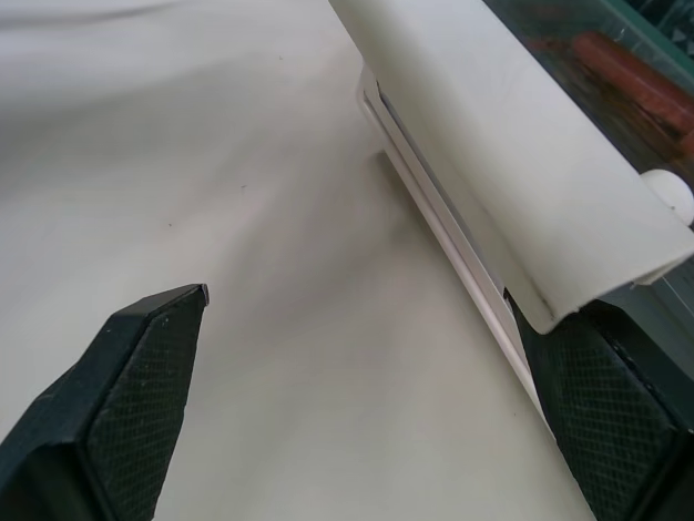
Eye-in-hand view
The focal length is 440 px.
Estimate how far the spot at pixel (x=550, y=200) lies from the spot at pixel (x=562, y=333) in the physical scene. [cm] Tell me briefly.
Best guess: 2.3cm.

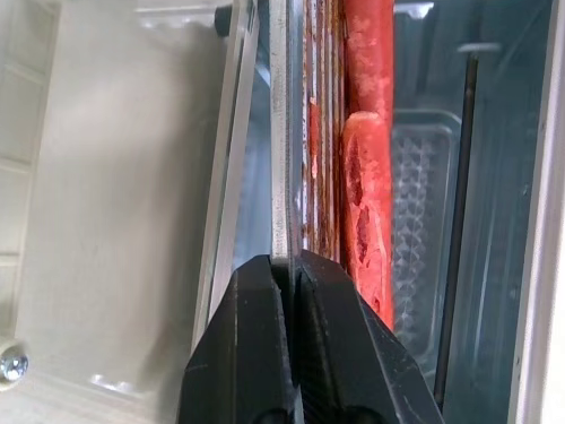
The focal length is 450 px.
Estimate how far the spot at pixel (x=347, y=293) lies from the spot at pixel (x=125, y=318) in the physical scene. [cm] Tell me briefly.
Best guess: 18.8cm.

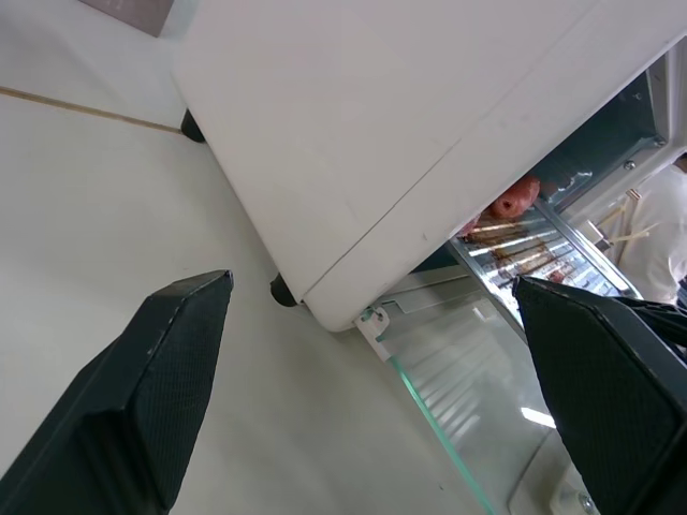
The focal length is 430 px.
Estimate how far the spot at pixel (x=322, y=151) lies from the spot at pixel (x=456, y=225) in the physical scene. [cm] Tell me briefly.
Best guess: 6.7cm.

